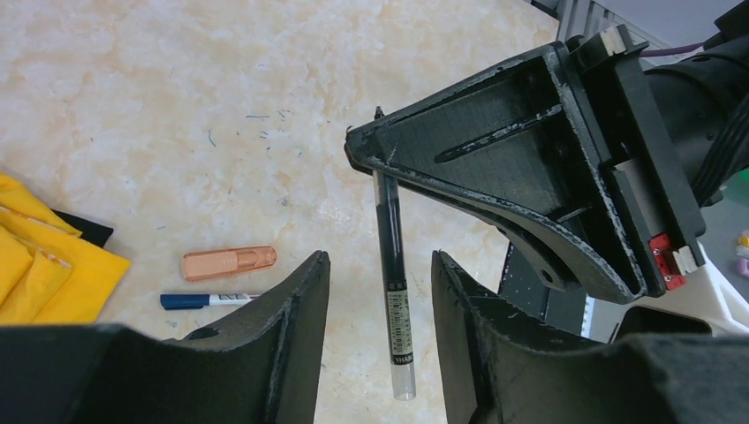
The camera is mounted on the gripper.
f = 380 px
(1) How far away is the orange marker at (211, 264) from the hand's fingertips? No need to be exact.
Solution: 26 cm
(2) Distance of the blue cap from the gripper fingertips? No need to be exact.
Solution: 28 cm
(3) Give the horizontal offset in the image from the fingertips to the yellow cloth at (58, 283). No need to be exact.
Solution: 26 cm to the left
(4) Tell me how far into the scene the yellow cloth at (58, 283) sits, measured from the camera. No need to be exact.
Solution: 30 cm
